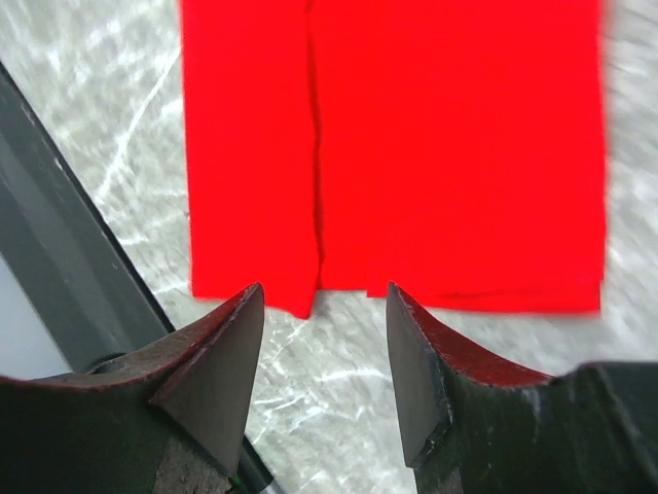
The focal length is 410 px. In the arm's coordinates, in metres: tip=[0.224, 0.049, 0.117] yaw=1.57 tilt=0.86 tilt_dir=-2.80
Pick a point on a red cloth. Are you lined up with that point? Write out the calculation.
Red cloth: pixel (422, 136)
Spot straight below the gripper: (392, 262)
Gap right in the picture ≈ 0.017 m
Gap up in the picture ≈ 0.075 m
Picture right, in the arm's axes = (cos(yaw), sin(yaw)) = (cos(1.57), sin(1.57)) = (0.001, 1.000)
Picture up, in the arm's axes = (-sin(yaw), cos(yaw)) = (-1.000, 0.001)
Move = gap right × picture right + gap up × picture up = 0.017 × (0.001, 1.000) + 0.075 × (-1.000, 0.001) = (-0.075, 0.017) m
Goal = tip + move = (0.224, 0.049) + (-0.075, 0.017) = (0.149, 0.066) m
Length of the move = √((-0.075)² + 0.017²) = 0.077 m
Lined up (within 0.02 m)? 0.077 ≥ 0.02, so no
